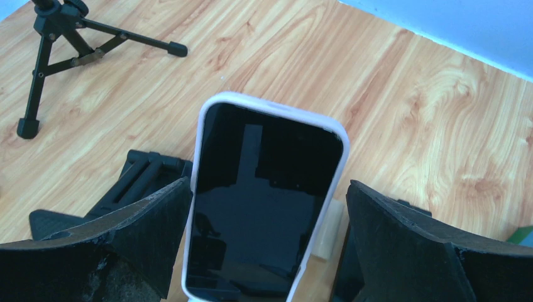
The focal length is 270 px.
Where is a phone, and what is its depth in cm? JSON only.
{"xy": [273, 147], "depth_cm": 13.0}
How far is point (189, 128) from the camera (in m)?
0.29
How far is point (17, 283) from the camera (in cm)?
5.0
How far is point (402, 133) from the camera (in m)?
0.29
